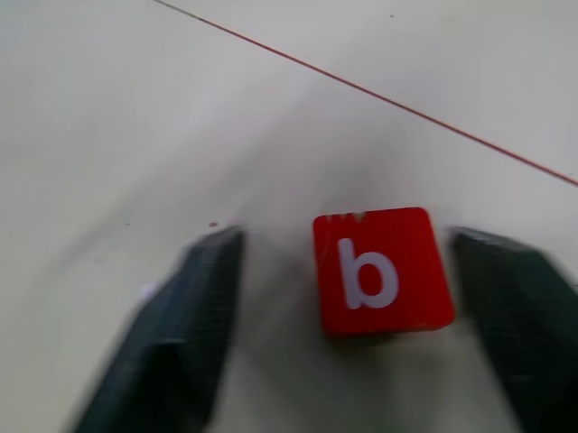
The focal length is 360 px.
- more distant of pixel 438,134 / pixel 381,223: Pixel 438,134
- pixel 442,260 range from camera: 94mm
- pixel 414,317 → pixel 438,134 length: 69mm
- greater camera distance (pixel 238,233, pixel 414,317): Pixel 238,233
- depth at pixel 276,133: 130mm
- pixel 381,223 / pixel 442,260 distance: 19mm
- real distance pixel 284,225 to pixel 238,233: 14mm
